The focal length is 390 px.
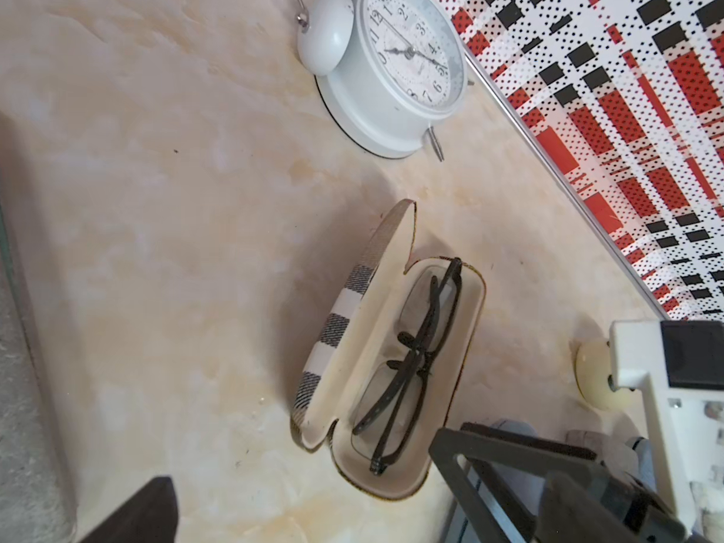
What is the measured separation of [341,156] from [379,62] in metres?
0.065

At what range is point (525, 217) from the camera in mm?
415

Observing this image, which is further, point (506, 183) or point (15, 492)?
point (506, 183)

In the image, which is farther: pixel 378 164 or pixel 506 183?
pixel 506 183

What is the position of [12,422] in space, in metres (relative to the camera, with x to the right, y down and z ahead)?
(-0.124, 0.050, 0.138)

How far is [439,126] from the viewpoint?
1.196 ft

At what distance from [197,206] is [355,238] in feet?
0.355

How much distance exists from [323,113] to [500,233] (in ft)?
0.665

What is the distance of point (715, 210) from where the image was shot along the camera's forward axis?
0.488 m

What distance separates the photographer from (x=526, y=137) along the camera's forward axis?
0.491 metres

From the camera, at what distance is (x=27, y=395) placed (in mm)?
142

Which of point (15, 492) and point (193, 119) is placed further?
point (193, 119)

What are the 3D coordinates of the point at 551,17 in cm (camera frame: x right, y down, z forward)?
(19.3, -24.2, 40.7)

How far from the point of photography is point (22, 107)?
18.6 cm

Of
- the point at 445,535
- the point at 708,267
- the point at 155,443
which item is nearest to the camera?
the point at 155,443

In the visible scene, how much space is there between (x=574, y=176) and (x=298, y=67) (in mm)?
410

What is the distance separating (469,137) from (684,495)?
30.3cm

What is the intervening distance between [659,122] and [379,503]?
46.9 cm

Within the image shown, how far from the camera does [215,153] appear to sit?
0.776ft

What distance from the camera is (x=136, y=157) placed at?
0.691 ft

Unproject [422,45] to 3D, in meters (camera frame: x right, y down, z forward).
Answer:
(0.046, -0.162, 0.304)

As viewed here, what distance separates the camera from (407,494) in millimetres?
216

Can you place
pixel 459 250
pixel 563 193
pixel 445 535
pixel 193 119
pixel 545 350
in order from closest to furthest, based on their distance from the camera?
pixel 193 119 → pixel 445 535 → pixel 459 250 → pixel 545 350 → pixel 563 193
